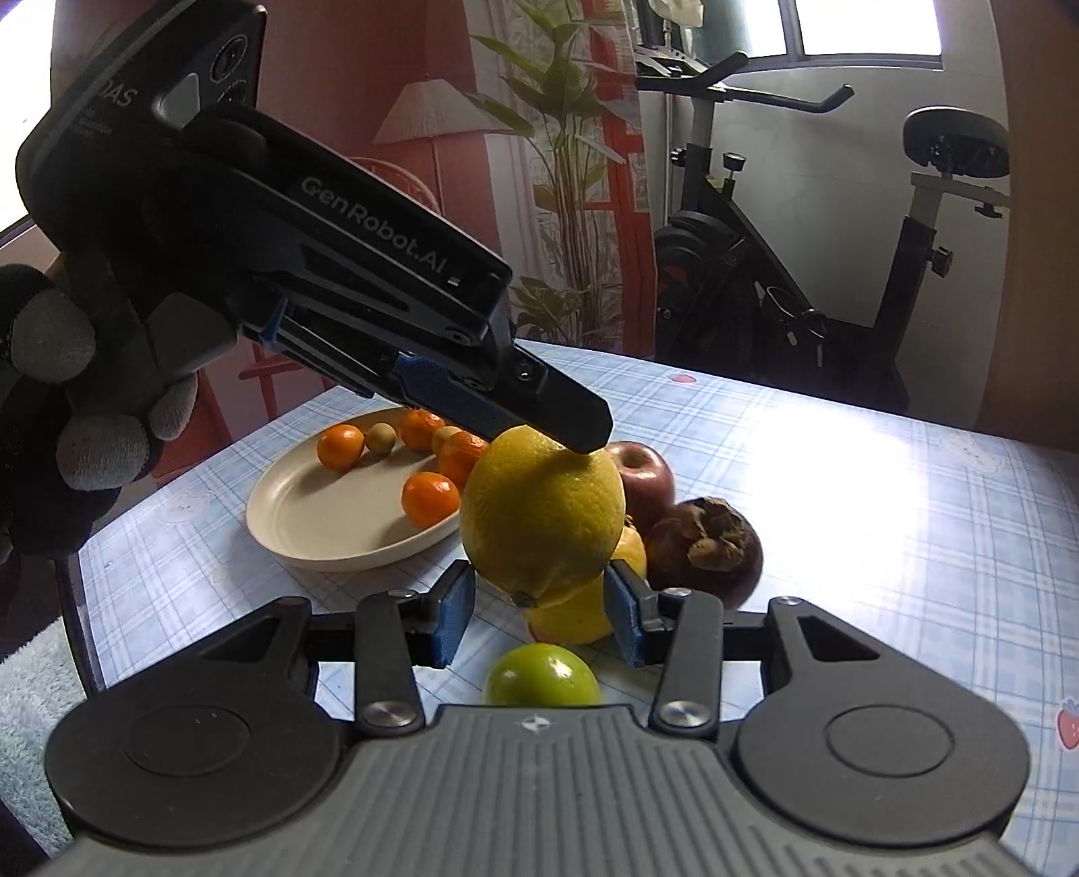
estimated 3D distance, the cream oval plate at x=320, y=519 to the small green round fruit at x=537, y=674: 23 cm
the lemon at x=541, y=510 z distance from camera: 13 cm
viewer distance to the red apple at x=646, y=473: 26 cm
